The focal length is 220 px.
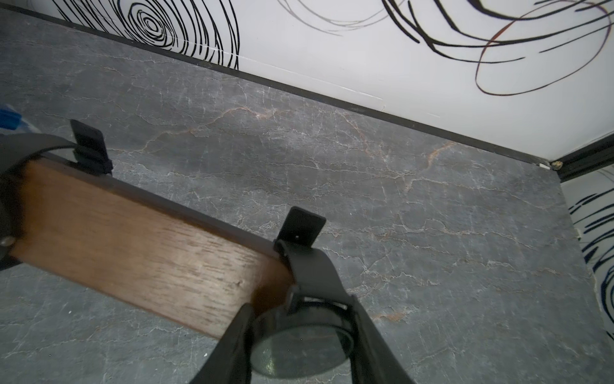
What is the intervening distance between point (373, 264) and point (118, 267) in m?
0.25

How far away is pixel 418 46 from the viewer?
0.30 meters

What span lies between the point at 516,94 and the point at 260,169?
0.39 metres

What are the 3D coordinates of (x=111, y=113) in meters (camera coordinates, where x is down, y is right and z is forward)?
(-0.101, -0.262, 0.298)

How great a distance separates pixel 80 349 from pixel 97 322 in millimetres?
22

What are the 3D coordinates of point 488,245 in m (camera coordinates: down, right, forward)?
(0.071, 0.263, 0.300)

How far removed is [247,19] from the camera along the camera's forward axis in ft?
1.04

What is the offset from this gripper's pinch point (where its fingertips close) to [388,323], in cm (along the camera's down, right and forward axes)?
(9.0, 10.0, 14.9)

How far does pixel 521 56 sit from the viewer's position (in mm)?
281

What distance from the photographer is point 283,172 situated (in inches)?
11.79

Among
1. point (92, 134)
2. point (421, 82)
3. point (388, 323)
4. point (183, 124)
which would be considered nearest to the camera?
point (92, 134)

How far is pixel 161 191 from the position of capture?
0.873 ft

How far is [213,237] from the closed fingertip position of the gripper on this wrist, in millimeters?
51

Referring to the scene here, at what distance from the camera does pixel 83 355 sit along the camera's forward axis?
199 mm

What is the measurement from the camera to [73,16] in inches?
14.44

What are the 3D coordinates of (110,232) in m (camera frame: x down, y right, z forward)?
(0.018, -0.088, 0.100)

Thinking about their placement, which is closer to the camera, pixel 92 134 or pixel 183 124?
pixel 92 134

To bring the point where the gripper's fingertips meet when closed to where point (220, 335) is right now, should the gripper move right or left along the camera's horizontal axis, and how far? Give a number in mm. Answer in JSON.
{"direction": "left", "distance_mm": 37}

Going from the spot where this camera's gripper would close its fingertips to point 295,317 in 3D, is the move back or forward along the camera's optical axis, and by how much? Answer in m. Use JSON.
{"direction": "back", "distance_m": 0.022}

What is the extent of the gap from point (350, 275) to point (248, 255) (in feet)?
0.63

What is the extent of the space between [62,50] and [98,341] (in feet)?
1.29

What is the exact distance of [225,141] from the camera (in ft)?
1.00

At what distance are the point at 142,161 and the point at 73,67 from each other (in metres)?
0.19

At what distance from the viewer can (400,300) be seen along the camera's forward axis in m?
0.26

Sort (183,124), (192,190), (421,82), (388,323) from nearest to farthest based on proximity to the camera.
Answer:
(388,323)
(192,190)
(183,124)
(421,82)

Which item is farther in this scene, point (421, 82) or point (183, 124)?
point (421, 82)

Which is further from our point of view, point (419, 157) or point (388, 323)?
point (419, 157)
